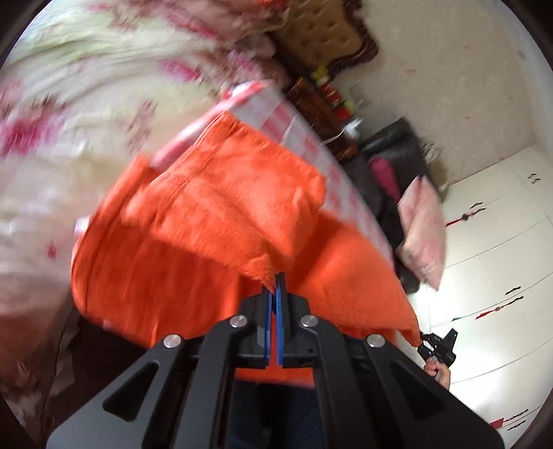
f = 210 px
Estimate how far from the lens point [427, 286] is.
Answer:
115.5 cm
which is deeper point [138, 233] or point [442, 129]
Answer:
Point [442, 129]
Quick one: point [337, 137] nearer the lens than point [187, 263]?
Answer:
No
